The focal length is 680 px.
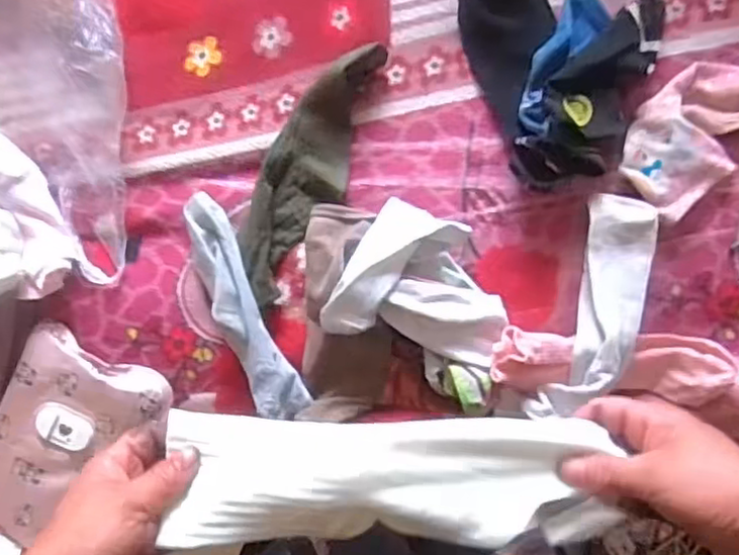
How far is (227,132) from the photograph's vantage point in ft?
2.260

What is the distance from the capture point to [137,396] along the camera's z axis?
661 millimetres

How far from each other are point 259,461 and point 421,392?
0.344 m

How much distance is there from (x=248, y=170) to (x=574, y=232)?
318 mm

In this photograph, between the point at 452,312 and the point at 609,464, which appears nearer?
the point at 609,464

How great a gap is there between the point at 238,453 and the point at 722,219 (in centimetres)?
51.1

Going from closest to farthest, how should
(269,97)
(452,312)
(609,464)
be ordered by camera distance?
1. (609,464)
2. (452,312)
3. (269,97)

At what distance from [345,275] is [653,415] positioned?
0.959ft

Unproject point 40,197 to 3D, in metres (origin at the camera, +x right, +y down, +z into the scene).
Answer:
(-0.329, -0.080, 0.661)

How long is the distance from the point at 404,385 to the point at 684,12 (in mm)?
427

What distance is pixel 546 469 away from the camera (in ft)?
1.319

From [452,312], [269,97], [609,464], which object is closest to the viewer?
[609,464]

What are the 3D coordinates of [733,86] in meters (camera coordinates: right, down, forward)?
(0.317, -0.164, 0.663)

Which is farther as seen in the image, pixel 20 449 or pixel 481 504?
pixel 20 449

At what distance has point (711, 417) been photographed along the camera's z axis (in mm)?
677

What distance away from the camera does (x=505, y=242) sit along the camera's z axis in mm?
685

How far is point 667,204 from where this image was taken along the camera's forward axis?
0.646m

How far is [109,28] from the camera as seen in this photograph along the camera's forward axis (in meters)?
0.652

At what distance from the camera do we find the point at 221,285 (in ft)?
2.075

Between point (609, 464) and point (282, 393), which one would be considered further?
point (282, 393)

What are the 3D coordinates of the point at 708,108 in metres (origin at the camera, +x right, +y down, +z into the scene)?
(0.298, -0.147, 0.665)

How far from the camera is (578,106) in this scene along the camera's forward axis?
63.6 cm

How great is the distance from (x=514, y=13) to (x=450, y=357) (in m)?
0.320
